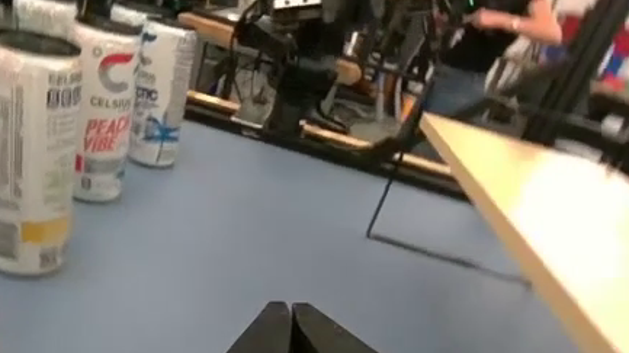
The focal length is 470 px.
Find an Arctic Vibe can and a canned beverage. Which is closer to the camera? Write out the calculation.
Arctic Vibe can: at (169, 47), depth ≈ 50.7 cm
Canned beverage: at (106, 39), depth ≈ 39.3 cm
Compare the depths: 39.3 < 50.7
Answer: canned beverage
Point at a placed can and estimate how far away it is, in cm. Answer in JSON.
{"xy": [42, 6], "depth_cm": 44.7}
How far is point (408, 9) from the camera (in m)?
0.57
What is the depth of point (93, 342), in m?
0.34
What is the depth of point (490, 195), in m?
0.30
